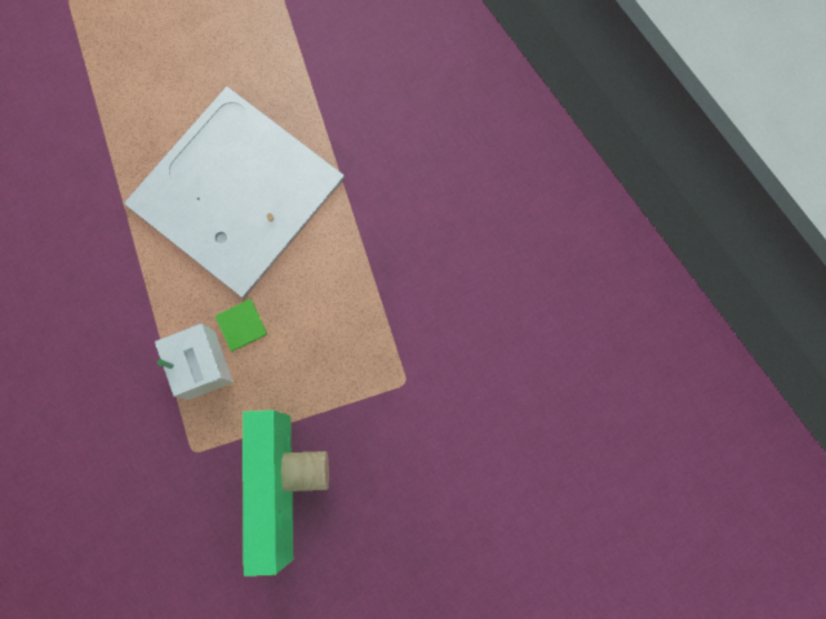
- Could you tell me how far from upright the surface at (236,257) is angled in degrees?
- 90°.
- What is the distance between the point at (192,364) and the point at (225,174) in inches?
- 10 inches.
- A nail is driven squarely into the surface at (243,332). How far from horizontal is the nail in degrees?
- 90°.
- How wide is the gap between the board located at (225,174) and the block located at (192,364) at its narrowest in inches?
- 2 inches.
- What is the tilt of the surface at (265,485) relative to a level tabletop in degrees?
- 0°.
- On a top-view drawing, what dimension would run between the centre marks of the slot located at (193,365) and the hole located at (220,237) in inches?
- 7 inches.
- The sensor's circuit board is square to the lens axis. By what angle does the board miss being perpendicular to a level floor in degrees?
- 80°.
